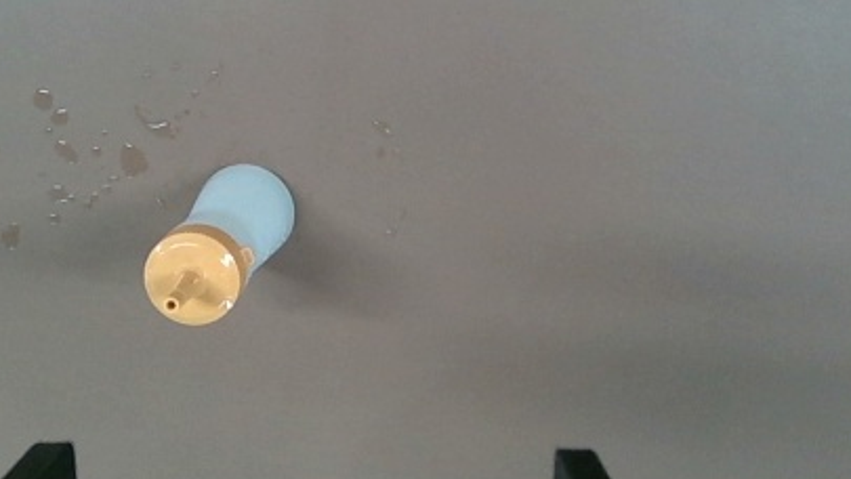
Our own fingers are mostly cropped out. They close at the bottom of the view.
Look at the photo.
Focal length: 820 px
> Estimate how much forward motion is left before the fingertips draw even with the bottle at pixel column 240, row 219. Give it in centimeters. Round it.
33 cm
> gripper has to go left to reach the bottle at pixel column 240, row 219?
yes
